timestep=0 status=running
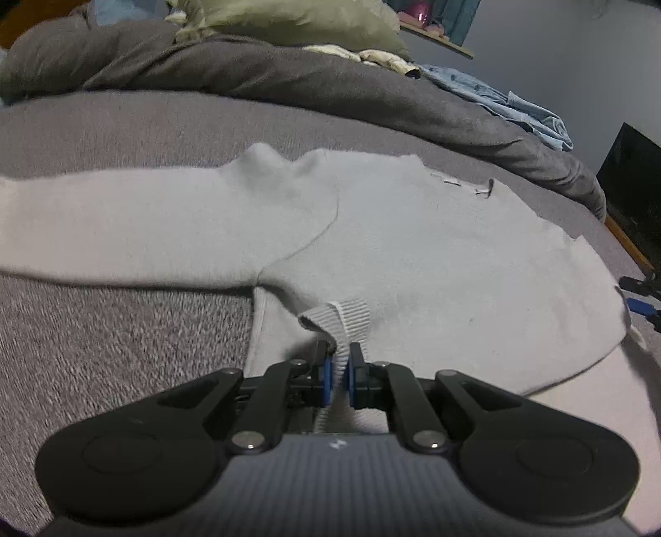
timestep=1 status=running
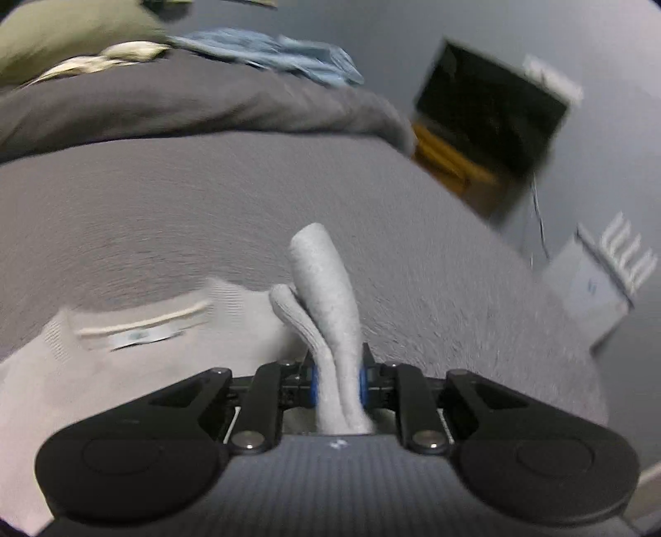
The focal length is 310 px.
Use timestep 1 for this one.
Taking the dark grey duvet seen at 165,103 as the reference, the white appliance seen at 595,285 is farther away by 40.0cm.
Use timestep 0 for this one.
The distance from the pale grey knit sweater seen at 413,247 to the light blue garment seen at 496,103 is 96.5cm.
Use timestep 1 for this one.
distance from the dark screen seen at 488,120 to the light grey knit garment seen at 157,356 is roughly 176.8cm
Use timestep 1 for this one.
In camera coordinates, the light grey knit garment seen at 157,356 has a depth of 22.6cm.
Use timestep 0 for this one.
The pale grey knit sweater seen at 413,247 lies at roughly 28.2cm from the camera.
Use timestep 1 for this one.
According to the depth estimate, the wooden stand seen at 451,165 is 133.6cm from the camera.
